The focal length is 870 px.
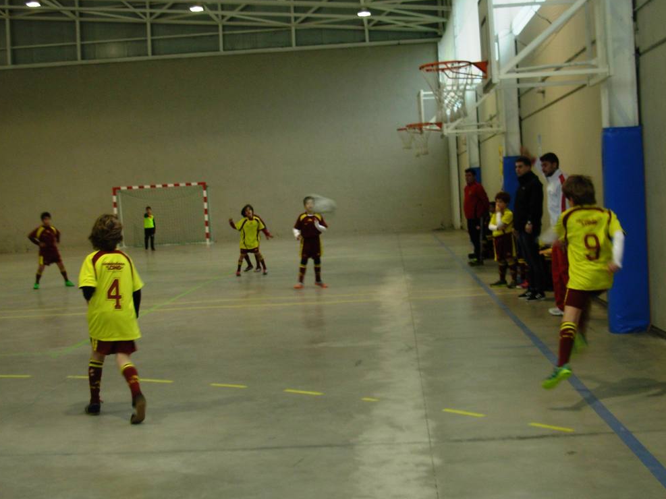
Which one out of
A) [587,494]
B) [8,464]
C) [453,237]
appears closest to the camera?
[587,494]

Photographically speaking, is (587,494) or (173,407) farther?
(173,407)

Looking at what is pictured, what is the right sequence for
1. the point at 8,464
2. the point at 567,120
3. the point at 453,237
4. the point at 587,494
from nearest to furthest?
the point at 587,494 < the point at 8,464 < the point at 567,120 < the point at 453,237

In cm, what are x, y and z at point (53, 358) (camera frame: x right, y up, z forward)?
(-321, -125, 998)

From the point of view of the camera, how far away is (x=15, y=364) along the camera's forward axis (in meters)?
9.68

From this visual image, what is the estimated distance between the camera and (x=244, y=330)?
1135 centimetres

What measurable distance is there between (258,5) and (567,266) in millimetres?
24107

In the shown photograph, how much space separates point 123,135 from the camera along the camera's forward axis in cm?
3559

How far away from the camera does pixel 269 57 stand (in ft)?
114

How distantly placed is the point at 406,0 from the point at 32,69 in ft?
52.4

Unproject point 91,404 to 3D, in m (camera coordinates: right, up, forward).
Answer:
(-1.99, -1.28, 7.16)

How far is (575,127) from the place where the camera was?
13208 millimetres

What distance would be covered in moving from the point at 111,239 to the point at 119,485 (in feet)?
7.81

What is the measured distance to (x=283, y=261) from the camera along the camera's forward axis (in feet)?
75.1

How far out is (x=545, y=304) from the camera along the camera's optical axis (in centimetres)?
1220

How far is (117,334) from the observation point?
274 inches

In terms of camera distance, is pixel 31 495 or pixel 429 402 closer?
pixel 31 495

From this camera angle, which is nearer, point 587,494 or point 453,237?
point 587,494

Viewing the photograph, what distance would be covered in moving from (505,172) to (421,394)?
37.9ft

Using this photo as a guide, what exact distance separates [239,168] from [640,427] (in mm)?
30286

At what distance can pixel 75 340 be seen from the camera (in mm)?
11217

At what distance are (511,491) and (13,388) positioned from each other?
17.8ft

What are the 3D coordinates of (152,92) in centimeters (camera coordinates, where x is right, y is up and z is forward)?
(-732, 638, 3522)
